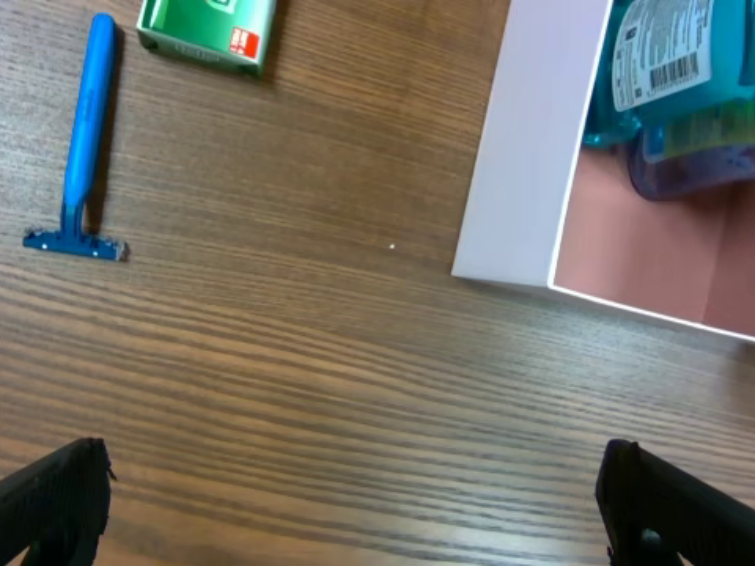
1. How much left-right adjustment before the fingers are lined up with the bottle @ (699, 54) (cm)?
Around 15.0 centimeters right.
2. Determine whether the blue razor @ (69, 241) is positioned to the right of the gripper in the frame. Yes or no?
No.
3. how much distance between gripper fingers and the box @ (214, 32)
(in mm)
Around 212 millimeters to the box @ (214, 32).
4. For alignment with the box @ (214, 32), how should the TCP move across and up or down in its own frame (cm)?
Go 6.4 centimeters left and 7.3 centimeters up.
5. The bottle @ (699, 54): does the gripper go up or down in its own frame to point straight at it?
Move up.
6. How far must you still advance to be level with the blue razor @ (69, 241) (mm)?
Something like 152 millimeters.
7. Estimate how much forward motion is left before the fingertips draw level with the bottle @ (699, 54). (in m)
Estimated 0.171 meters.
